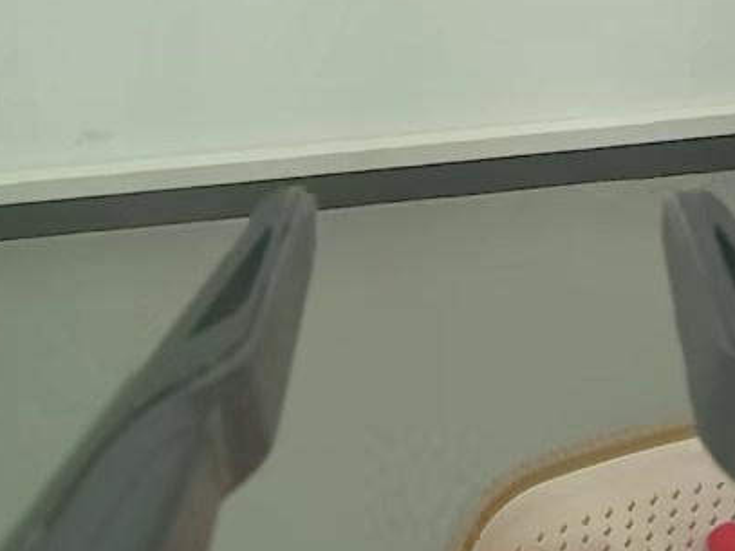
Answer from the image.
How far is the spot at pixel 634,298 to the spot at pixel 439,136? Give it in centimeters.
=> approx. 21 cm
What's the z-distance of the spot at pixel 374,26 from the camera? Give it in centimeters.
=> approx. 66 cm
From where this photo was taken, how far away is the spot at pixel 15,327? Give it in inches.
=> approx. 28 in
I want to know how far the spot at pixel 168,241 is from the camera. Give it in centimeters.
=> approx. 77 cm
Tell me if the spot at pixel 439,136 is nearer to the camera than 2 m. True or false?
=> true
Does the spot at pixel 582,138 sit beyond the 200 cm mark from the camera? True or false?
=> false
